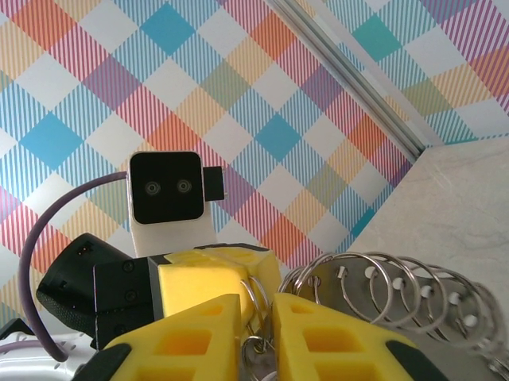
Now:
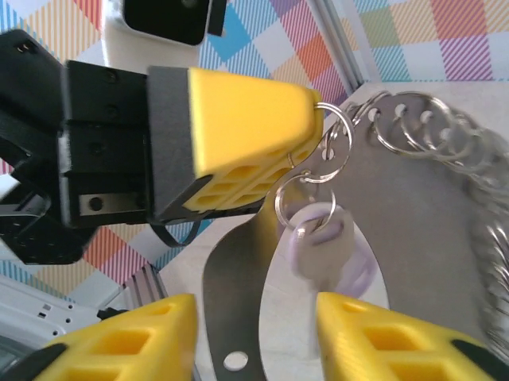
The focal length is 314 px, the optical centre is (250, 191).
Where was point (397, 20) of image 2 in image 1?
[441, 88]
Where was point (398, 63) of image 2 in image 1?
[457, 124]
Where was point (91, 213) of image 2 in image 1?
moved
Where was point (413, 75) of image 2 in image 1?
[477, 133]
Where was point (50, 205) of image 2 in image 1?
hidden
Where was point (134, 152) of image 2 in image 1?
hidden
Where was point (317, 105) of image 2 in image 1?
moved
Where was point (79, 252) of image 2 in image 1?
moved
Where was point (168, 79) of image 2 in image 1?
moved
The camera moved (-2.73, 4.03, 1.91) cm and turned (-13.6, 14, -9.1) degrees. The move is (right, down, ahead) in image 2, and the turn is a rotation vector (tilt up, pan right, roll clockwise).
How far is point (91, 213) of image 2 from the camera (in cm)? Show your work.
Match in image 1: it moved, so can't triangulate
Depth by eye: about 12.9 cm
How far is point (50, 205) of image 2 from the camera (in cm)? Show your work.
Match in image 1: hidden, so can't triangulate
Depth by eye: about 21.0 cm
